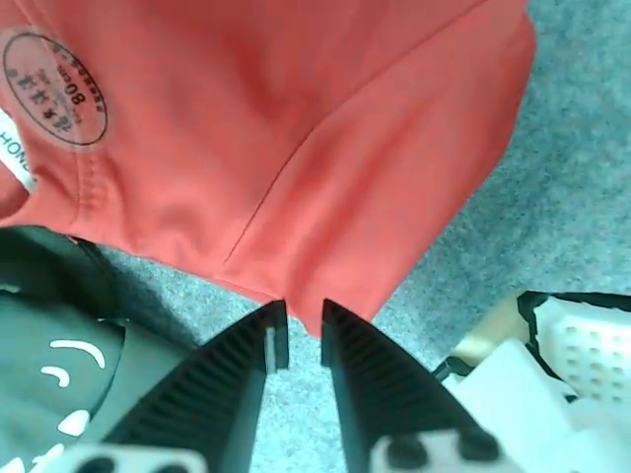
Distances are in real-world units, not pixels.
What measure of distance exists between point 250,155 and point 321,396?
118mm

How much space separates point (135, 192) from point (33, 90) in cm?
4.6

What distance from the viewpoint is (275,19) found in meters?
0.145

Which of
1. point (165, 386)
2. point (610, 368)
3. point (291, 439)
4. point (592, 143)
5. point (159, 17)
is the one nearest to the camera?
point (165, 386)

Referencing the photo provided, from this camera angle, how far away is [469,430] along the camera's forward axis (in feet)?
0.264

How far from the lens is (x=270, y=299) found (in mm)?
186

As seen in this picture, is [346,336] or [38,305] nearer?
[346,336]

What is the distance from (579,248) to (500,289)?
3.5cm

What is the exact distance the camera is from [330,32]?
0.147 metres

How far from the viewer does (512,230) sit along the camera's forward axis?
180mm

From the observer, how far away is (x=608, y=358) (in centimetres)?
19.0

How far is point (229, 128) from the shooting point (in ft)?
0.519

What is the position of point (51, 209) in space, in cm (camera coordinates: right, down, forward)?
(-9.2, -1.0, 15.7)

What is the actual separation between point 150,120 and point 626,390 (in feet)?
0.752

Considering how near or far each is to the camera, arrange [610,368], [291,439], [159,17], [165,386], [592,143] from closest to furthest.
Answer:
[165,386] < [159,17] < [592,143] < [610,368] < [291,439]

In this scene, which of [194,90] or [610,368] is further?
[610,368]

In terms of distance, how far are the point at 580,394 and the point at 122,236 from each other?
0.204m

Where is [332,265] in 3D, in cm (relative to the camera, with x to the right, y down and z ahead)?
(0.8, 1.1, 17.8)

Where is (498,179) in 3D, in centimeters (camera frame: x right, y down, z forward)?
(7.1, -2.2, 17.1)

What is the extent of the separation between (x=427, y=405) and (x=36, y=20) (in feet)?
0.522

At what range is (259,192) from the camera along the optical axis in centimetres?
16.8

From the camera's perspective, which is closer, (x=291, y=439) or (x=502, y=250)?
(x=502, y=250)

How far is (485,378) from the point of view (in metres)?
0.192
